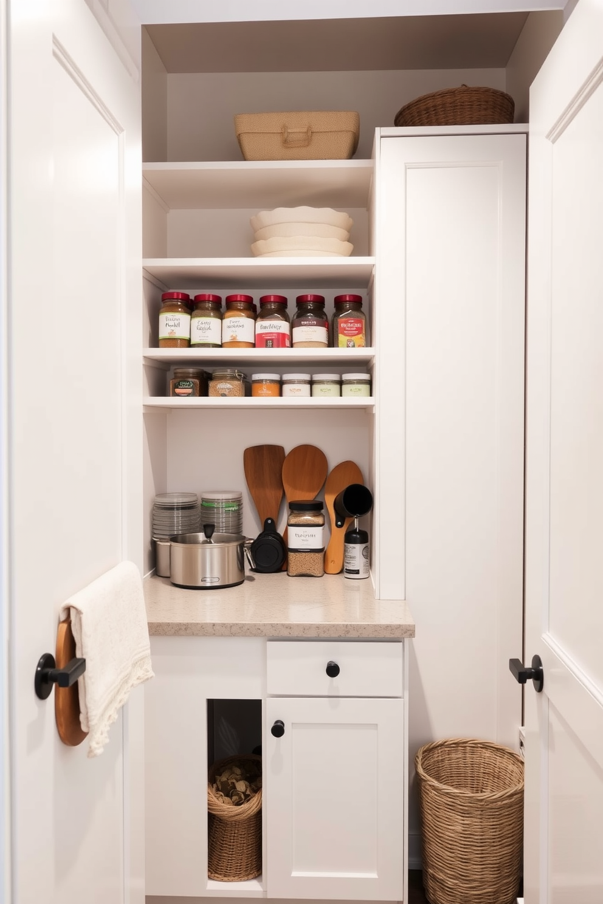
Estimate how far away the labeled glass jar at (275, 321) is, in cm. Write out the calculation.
Endpoints: (273, 294), (273, 348)
Physical span: about 16.4 cm
Span in the image = 348 - 294 = 54 px
Focal length: about 670 px
Distance from the camera = focal length * physical span / span in the image = 670 * 16.4 / 54 = 203.5 cm
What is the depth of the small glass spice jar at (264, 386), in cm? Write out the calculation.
Endpoints: (251, 386), (280, 386)
Physical span: about 9.3 cm
Span in the image = 280 - 251 = 29 px
Distance from the camera = focal length * physical span / span in the image = 670 * 9.3 / 29 = 214.9 cm
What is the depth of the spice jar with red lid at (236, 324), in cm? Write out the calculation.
Endpoints: (239, 294), (238, 348)
Physical span: about 16.6 cm
Span in the image = sqrt((239 - 238)^2 + (348 - 294)^2) = 54 px
Distance from the camera = focal length * physical span / span in the image = 670 * 16.6 / 54 = 206.0 cm
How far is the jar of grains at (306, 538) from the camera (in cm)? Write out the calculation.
Endpoints: (306, 500), (306, 576)
Physical span: about 24.6 cm
Span in the image = 576 - 500 = 76 px
Distance from the camera = focal length * physical span / span in the image = 670 * 24.6 / 76 = 216.9 cm
